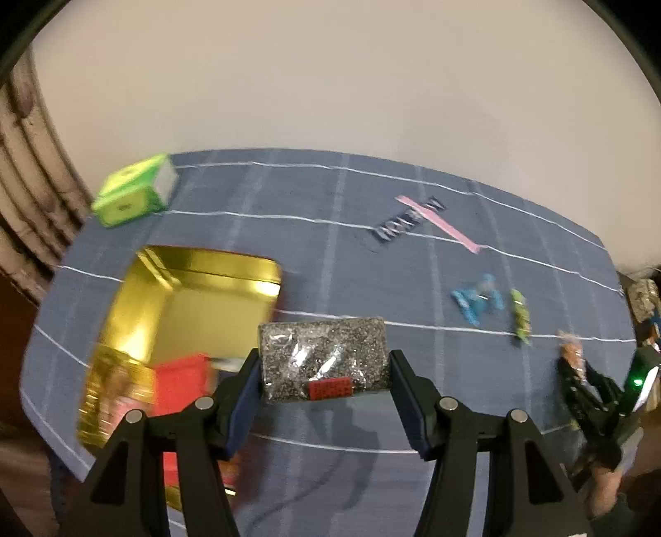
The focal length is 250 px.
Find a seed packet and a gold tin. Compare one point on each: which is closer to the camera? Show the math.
Seed packet: at (324, 357), depth ~ 10.2 cm
Gold tin: at (182, 314), depth ~ 24.0 cm
Comparison: 10.2 < 24.0
Closer: seed packet
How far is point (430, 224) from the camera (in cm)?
31.7
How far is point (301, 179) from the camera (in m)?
0.356
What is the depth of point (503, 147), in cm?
31.4
